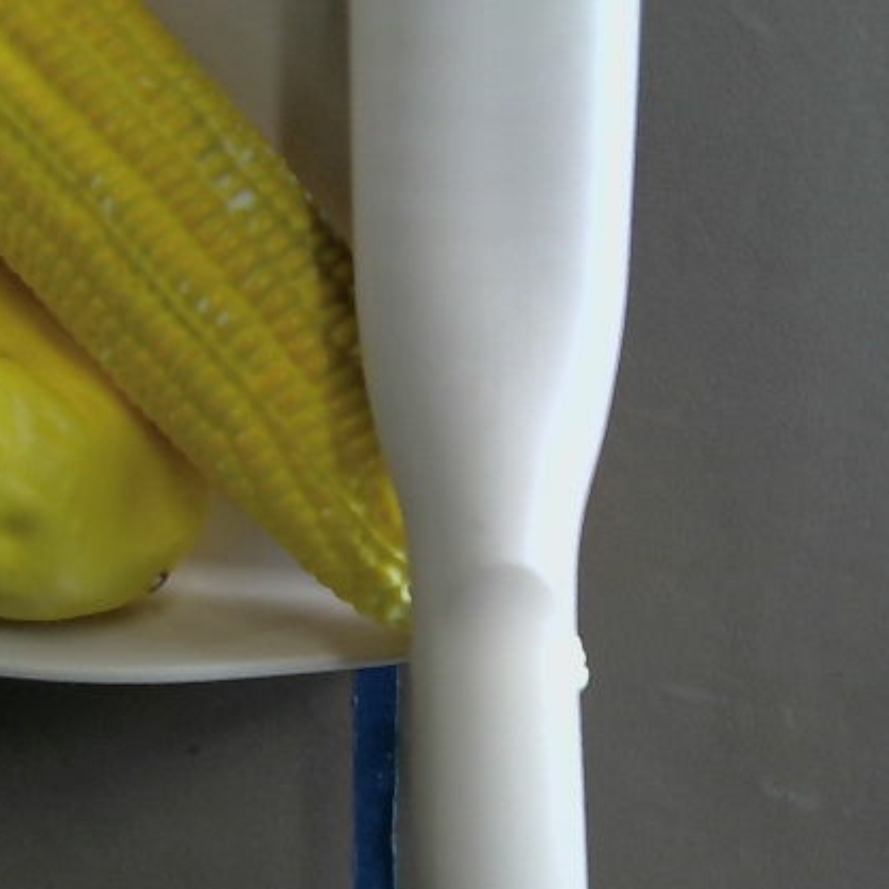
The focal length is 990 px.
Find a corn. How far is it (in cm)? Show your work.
Pixel: (88, 148)
Edges: (83, 346), (284, 165)
Apparent span = sqrt((284 - 83)^2 + (346 - 165)^2) = 270 px
Real span: about 4.6 cm
Distance = focal length * real span / apparent span = 990 * 4.6 / 270 = 16.9 cm
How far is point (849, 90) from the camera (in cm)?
20.4
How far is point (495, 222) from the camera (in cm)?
12.1
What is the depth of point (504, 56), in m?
0.120
